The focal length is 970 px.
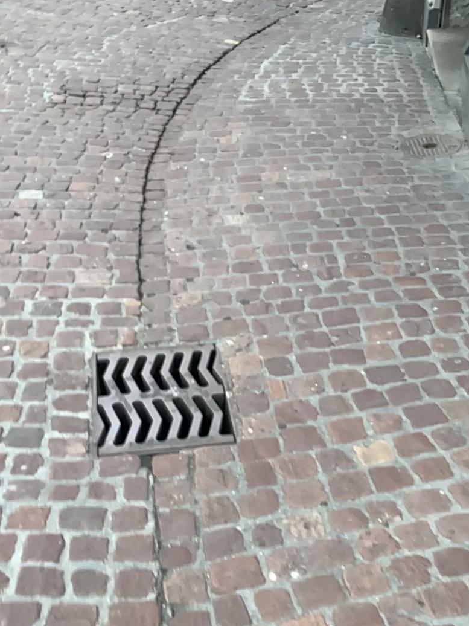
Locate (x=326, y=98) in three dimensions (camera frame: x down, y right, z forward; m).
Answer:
(-1.08, 0.47, 4.97)

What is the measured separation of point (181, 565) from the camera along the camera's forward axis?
2.07 m

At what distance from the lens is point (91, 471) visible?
2374 millimetres

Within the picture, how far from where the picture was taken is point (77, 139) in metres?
4.43

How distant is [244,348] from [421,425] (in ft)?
2.06

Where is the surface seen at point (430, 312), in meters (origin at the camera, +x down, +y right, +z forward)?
(0.00, 0.61, 3.00)

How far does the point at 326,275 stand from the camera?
10.6ft

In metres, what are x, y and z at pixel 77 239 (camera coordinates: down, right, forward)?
(-0.27, -0.57, 3.53)

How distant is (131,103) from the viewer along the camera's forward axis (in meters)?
4.91

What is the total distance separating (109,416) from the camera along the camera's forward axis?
259 centimetres

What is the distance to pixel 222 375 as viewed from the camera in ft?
9.08

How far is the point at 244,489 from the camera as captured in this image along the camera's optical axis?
2.31m

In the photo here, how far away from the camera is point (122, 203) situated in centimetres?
382
